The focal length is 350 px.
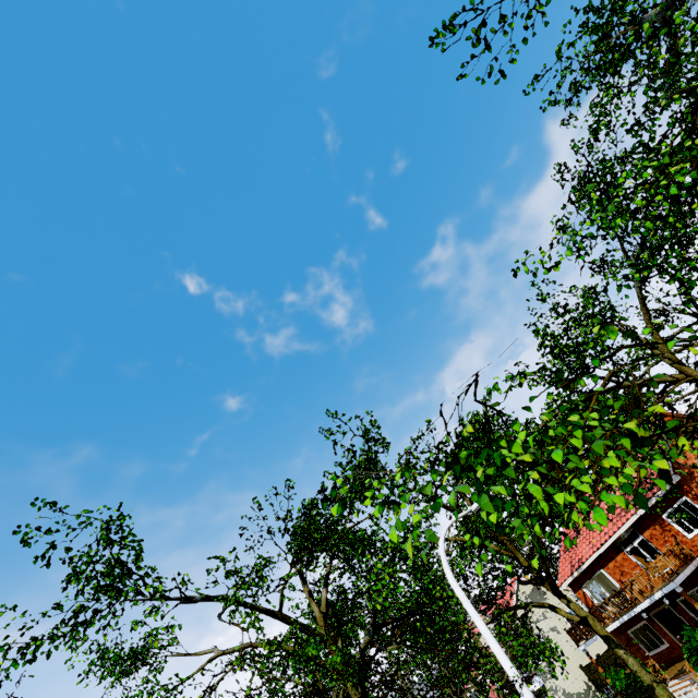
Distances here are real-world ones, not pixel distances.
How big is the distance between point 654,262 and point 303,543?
1411 cm

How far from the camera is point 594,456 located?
118 inches

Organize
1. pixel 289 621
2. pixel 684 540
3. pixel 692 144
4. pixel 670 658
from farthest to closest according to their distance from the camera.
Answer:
pixel 670 658
pixel 684 540
pixel 289 621
pixel 692 144

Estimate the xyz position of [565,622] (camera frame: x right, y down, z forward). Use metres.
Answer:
(19.43, 24.52, 31.33)

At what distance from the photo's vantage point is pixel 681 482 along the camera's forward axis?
18.8 meters

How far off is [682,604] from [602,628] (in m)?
9.75

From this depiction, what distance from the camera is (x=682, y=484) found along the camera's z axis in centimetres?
1877

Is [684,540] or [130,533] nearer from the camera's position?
[130,533]

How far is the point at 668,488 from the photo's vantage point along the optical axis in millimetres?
18828

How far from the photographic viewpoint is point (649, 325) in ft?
43.5

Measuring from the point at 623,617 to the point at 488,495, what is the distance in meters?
26.9

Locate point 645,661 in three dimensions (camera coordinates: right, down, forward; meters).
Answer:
(17.30, 18.26, 20.39)

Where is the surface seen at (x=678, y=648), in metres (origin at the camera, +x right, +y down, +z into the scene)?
(19.29, 17.50, 20.41)

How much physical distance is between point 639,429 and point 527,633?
15.2 meters

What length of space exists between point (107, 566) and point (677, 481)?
86.0ft

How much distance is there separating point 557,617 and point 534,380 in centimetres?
3130

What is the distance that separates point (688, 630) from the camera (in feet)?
54.7

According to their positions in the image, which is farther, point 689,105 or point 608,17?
point 608,17

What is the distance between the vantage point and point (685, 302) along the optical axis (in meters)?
7.42

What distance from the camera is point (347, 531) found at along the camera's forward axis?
14172 mm

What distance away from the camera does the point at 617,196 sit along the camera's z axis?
5117 mm

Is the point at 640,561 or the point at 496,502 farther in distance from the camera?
the point at 640,561

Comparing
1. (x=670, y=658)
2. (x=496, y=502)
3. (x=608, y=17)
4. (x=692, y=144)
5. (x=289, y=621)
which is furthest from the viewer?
(x=670, y=658)
